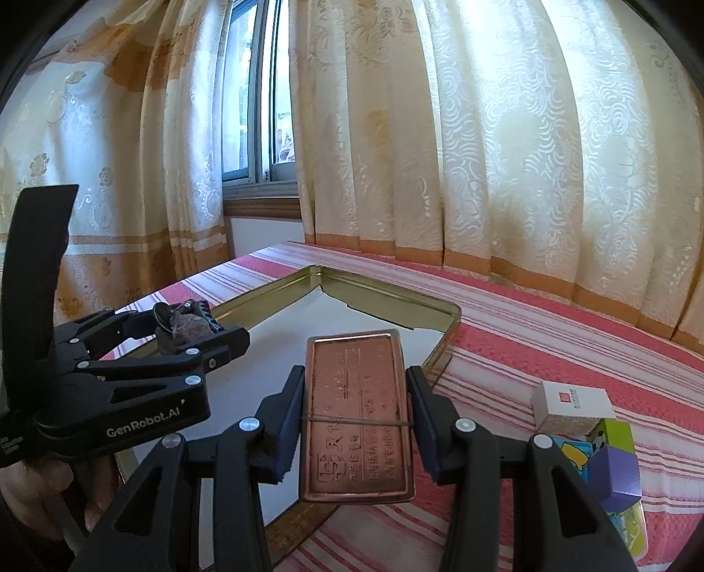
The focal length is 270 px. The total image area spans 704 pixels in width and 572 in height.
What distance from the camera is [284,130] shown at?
75.5 centimetres

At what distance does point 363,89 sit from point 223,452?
0.54 meters

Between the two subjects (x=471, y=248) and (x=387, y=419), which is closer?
(x=387, y=419)

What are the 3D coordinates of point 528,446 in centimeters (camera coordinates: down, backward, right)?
(4.5, -6.3, 5.5)

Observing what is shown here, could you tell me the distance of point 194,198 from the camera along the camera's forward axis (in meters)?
0.72

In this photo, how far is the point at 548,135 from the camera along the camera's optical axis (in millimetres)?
256

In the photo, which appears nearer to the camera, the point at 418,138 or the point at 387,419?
the point at 387,419

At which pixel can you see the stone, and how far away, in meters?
(185, 328), 0.141 meters

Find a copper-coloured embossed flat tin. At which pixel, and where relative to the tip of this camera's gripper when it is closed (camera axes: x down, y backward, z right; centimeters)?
(357, 414), offset (0.5, 3.3, 0.0)

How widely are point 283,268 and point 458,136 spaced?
379mm

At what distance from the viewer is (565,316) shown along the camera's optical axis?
0.32m

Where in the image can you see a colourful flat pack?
(634, 533)

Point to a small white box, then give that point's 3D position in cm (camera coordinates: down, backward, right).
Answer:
(572, 407), at (8.2, -15.0, 17.2)

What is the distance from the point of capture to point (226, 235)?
922mm

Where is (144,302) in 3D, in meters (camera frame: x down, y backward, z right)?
(-0.001, -0.368, -0.368)

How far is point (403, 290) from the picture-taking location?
275 mm

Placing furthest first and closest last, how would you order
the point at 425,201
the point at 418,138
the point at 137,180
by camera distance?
1. the point at 137,180
2. the point at 425,201
3. the point at 418,138

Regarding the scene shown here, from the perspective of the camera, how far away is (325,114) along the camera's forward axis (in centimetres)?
43.9

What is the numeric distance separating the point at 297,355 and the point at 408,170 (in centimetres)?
35.4

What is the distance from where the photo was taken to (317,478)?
0.08m

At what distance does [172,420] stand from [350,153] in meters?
0.51
